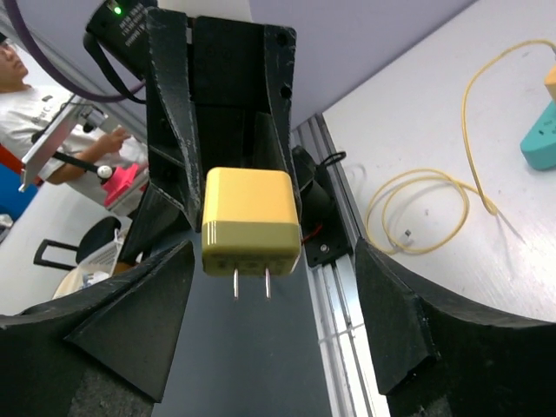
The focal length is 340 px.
[INFO] relative depth pixel (93, 159) wrt pixel (278, 138) (inches): 44.5
[INFO] pixel (216, 367) distance from viewpoint (inches): 20.1
[INFO] true distance pixel (438, 360) to pixel (278, 138) (inches): 5.6
[INFO] pixel (143, 162) range from camera (inches): 54.6
